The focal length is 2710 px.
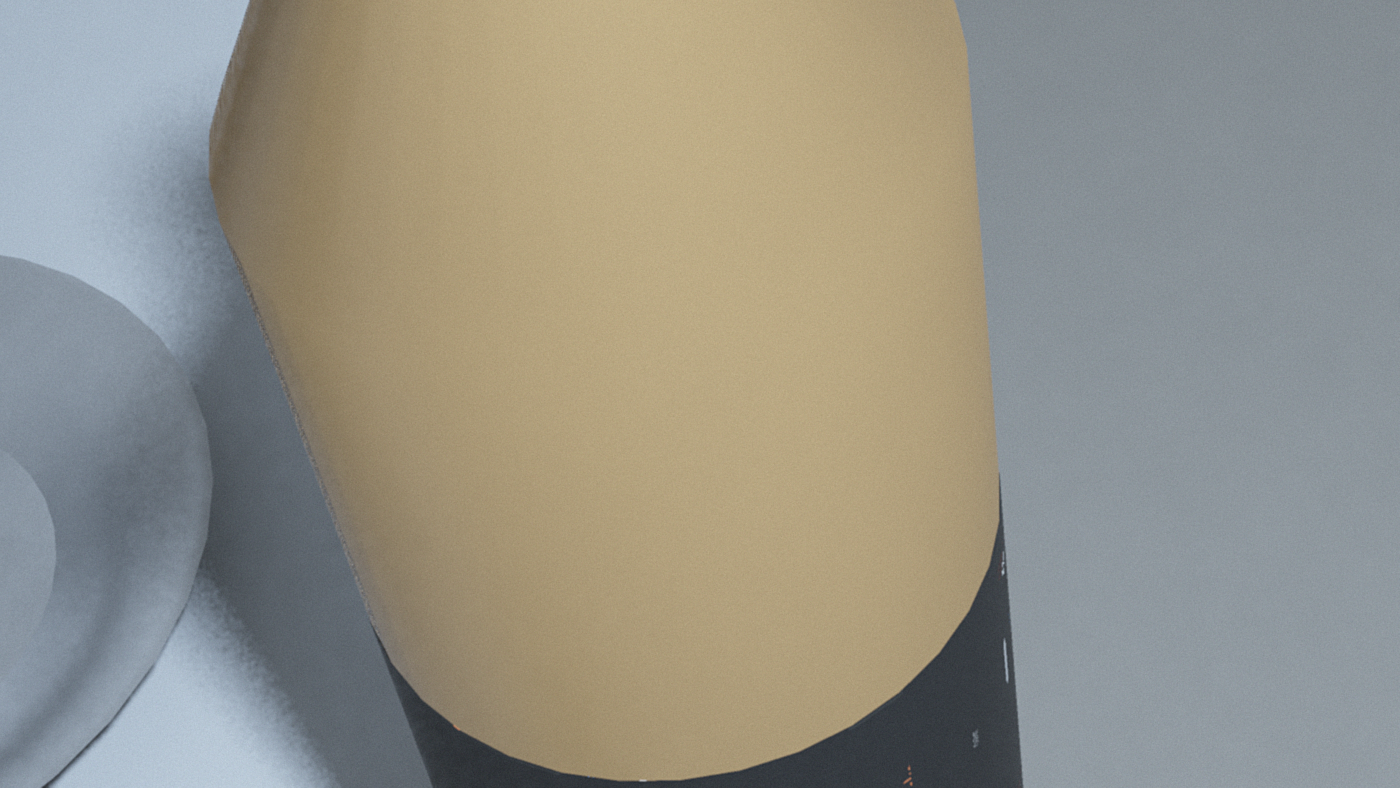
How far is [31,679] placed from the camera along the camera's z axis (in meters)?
0.552

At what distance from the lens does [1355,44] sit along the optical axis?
5.335 feet

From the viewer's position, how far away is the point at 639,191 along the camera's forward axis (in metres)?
0.276

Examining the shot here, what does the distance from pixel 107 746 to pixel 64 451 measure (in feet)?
0.247

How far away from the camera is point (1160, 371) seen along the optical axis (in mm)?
1481

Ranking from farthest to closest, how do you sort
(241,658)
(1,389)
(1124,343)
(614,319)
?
(1124,343) → (1,389) → (241,658) → (614,319)

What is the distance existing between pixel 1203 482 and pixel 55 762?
3.233 ft

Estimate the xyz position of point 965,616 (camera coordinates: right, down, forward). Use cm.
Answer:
(3.4, 2.9, 35.2)

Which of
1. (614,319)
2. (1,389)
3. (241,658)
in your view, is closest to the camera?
(614,319)

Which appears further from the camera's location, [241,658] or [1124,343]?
[1124,343]

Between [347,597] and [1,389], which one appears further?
[1,389]

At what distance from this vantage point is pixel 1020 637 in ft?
4.524

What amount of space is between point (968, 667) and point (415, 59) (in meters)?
0.128

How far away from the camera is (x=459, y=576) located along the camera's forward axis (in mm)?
317

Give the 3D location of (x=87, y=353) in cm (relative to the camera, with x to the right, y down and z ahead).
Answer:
(-13.5, -0.9, 59.9)

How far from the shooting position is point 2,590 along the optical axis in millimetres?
573

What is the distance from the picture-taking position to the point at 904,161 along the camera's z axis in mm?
291

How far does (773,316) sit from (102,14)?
45.5 centimetres

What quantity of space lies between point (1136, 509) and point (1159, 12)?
387 mm

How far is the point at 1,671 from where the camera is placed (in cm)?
55.9

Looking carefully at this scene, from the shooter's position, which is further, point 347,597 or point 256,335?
point 256,335

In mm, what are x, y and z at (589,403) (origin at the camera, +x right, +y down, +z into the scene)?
(-12, 1, 286)

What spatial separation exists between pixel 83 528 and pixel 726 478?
12.18 inches
